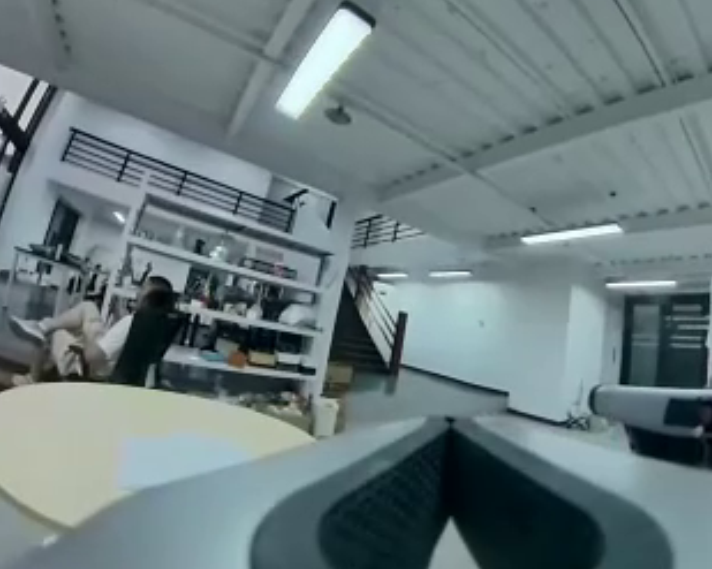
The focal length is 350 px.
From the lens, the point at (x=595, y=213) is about 10.7 feet away.
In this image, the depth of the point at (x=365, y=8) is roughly 5.4 feet.
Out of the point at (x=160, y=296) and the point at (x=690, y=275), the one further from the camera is the point at (x=690, y=275).
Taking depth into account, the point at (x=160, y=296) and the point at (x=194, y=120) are 6.6 feet apart.
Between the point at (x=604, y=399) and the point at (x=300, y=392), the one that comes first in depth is the point at (x=604, y=399).
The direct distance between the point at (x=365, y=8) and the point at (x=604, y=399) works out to 7.2 feet.
